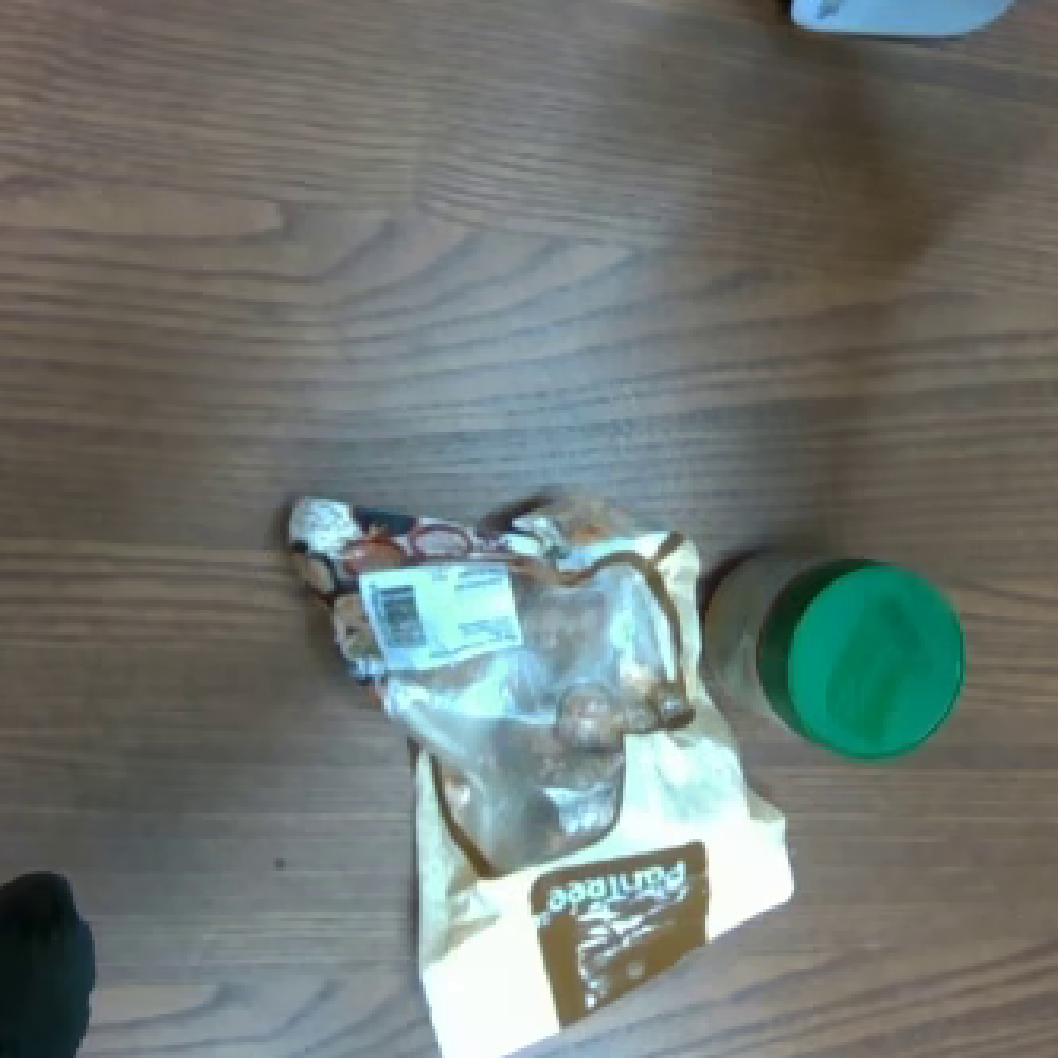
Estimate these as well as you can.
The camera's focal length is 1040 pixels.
If the photo were rotated 180 degrees, would the jar lid be to the left or right of the packet at x=598, y=840?
1) left
2) right
1
Which direction, left or right, is a sideways-moving arm going if it passes over the packet at x=598, y=840 before the jar lid?
1) right
2) left
1
